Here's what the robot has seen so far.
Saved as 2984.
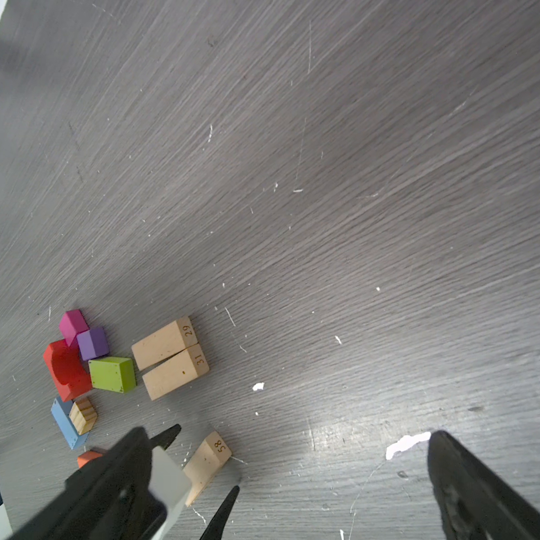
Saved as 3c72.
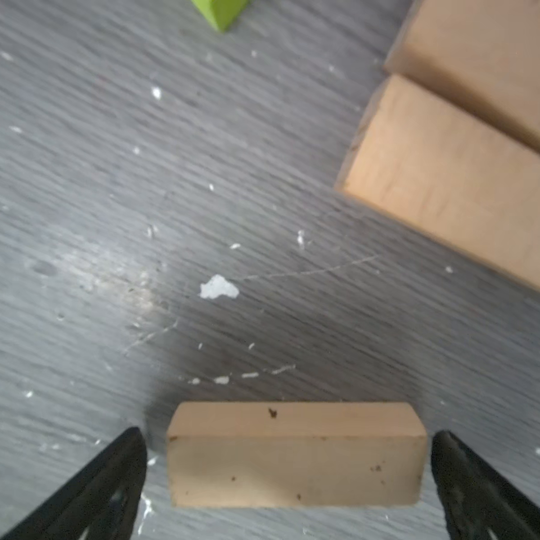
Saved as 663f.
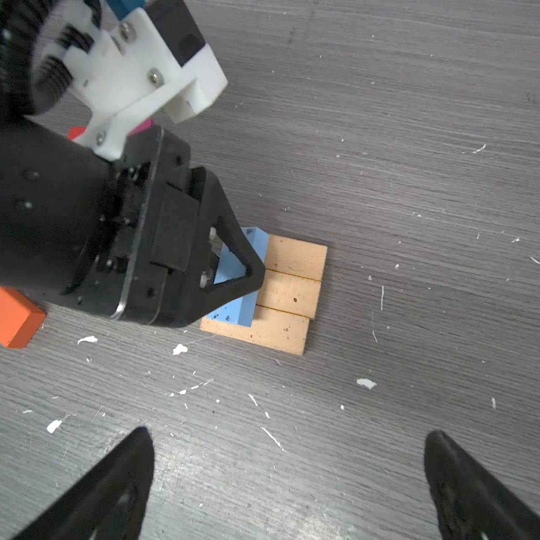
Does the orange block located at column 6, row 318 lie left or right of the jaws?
Left.
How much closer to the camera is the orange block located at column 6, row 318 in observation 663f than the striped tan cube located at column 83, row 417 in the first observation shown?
0.132 meters.
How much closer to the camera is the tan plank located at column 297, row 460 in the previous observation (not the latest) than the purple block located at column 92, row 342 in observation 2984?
0.243 meters.
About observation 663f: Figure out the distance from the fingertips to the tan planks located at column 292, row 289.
~0.124 meters.
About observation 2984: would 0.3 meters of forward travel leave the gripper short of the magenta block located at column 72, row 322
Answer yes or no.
No.
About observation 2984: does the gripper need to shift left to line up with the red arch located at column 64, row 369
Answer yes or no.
Yes.
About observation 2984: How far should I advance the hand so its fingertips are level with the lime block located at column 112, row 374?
~0.178 meters.
